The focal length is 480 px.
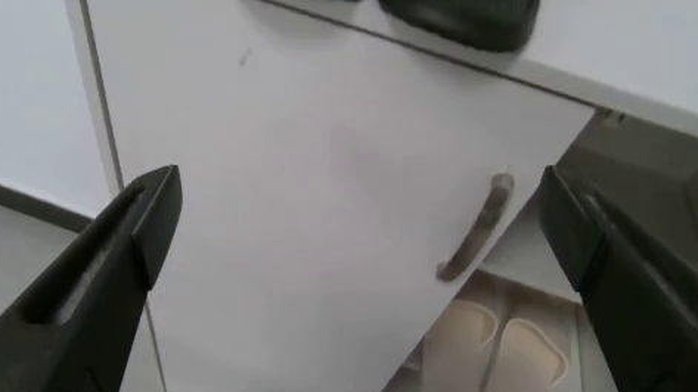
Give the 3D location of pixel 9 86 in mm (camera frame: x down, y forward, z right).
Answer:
(-179, 749, -552)

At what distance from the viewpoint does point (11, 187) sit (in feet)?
3.105

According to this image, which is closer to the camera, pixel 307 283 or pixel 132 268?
pixel 132 268

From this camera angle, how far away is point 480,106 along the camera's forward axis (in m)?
0.251

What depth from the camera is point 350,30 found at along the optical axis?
23.4 centimetres

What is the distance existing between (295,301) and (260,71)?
230 millimetres

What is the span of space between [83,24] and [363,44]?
15.8 centimetres

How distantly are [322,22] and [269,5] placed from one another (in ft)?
0.090

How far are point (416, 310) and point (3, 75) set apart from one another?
755 millimetres

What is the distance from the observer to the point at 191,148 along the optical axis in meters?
0.313

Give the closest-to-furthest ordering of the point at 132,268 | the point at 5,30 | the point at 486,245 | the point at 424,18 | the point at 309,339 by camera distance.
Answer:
the point at 132,268 < the point at 424,18 < the point at 486,245 < the point at 309,339 < the point at 5,30

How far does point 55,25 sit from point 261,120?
548 millimetres

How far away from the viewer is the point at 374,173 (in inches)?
11.67

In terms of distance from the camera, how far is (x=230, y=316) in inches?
18.66

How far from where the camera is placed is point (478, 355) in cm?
61.4

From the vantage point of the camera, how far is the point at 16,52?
698mm

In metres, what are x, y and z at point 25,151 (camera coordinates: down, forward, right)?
(-0.084, 0.857, -0.601)

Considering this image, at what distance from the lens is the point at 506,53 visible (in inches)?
9.02

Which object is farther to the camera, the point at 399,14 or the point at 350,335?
the point at 350,335

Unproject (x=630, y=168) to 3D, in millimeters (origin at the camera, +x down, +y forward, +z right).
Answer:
(-32, 569, 327)

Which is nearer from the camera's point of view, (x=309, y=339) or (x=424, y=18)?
(x=424, y=18)

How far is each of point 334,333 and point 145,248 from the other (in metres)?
0.356

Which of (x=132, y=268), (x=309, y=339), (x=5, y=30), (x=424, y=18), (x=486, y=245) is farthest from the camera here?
(x=5, y=30)
